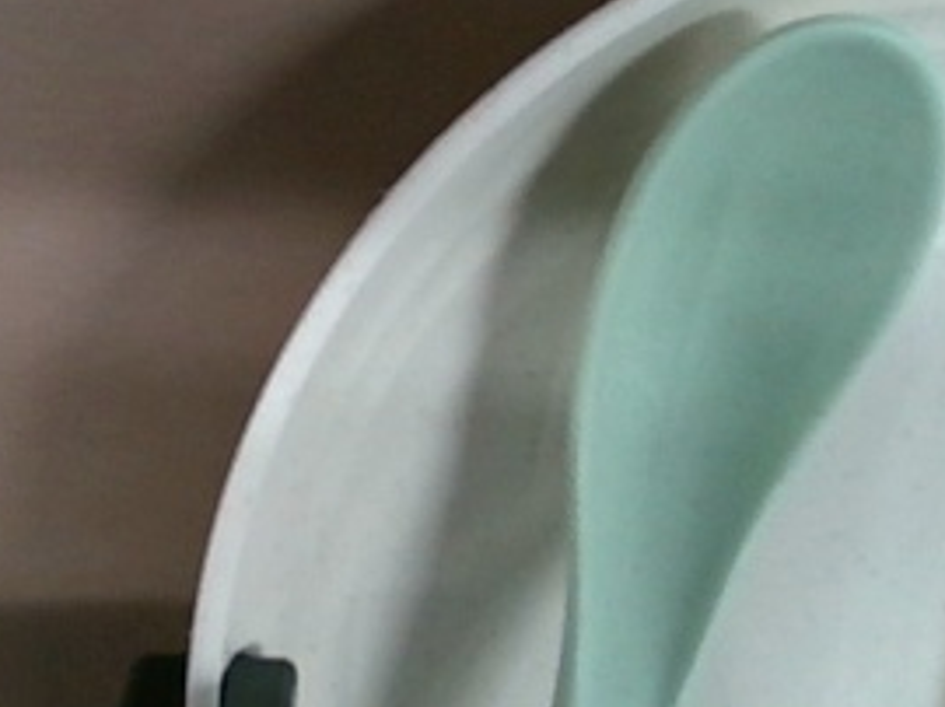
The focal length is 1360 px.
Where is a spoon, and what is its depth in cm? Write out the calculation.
Location: (740, 334)
Opposite edges: (557, 684), (873, 24)
Apparent size = sqrt((873 - 557)^2 + (684 - 24)^2) = 732 px
Real size: about 8.6 cm
Distance from the camera = focal length * real size / apparent size = 1360 * 8.6 / 732 = 16.0 cm
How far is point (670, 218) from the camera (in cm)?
14.9
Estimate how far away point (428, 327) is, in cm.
15.9
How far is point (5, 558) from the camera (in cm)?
16.2
